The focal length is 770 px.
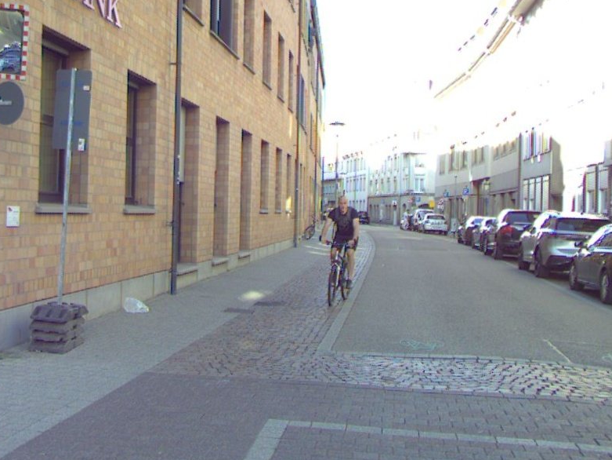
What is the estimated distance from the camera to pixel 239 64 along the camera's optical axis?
67.4 ft

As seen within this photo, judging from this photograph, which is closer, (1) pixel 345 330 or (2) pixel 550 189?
(1) pixel 345 330

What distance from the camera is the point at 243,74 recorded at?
69.0 feet

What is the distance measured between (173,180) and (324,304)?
4.85m

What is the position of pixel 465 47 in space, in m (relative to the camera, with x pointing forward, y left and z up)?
(67.70, -12.69, 14.56)

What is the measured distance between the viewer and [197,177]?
53.3ft

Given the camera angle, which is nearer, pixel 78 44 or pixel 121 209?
pixel 78 44

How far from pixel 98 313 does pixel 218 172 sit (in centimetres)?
892

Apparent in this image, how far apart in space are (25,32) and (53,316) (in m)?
3.07

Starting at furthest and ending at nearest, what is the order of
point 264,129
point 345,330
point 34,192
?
point 264,129
point 345,330
point 34,192

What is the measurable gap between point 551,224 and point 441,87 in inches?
2169

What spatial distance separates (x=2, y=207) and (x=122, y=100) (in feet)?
18.1

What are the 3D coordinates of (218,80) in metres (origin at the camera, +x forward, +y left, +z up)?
(17.93, 2.05, 3.35)

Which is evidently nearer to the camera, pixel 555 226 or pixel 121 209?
pixel 121 209

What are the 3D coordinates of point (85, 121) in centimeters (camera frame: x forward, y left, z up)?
(1005, 296, 141)

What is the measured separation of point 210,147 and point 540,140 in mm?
23822

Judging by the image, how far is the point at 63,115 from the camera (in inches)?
322

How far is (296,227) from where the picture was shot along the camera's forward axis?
122 feet

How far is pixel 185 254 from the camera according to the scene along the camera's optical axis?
632 inches

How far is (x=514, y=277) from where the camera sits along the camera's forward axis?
18560mm

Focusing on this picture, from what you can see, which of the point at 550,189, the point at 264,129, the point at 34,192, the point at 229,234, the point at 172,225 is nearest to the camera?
the point at 34,192

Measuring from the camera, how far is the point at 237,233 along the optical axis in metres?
22.0

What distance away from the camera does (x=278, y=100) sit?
27636mm
